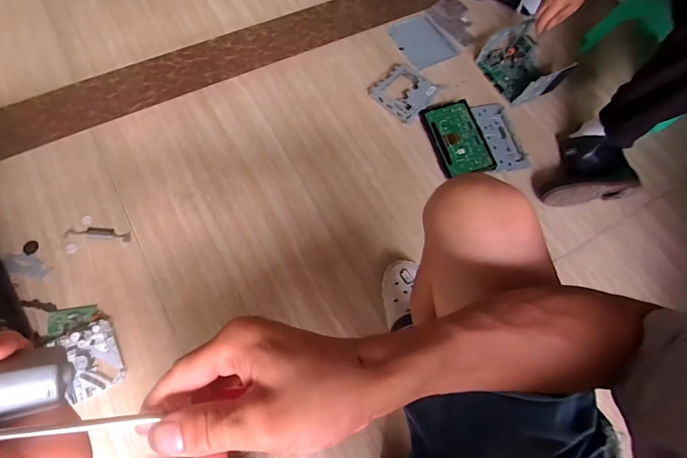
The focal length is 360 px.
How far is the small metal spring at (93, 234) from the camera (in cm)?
78.9
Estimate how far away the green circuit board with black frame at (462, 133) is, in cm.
91.0
